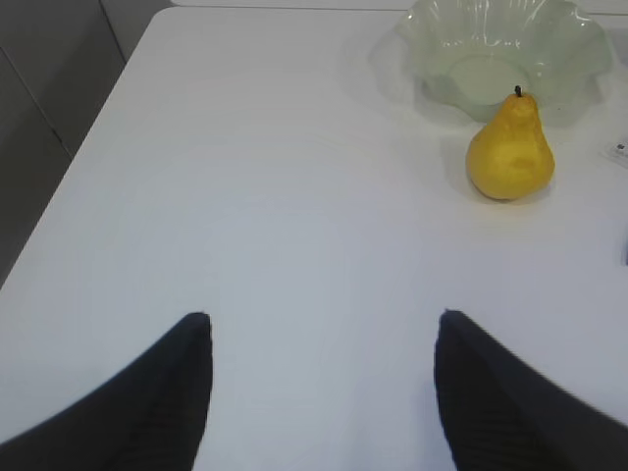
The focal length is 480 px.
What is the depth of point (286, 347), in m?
0.355
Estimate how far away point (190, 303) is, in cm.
38.1
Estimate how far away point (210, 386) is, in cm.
11.9
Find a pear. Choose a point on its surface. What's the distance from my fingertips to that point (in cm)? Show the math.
Where the fingertips would meet: pixel (323, 346), depth ≈ 12.0 cm
Pear: pixel (510, 151), depth ≈ 39.2 cm
Ahead = object depth − fingertip depth = 39.2 − 12.0 = 27.2 cm
Right of the fingertips ≈ 15.7 cm
Down from the fingertips ≈ -8.7 cm
Distance = √(ahead² + right² + down²) = √(27.2² + 15.7² + (-8.7)²) = 32.6 cm
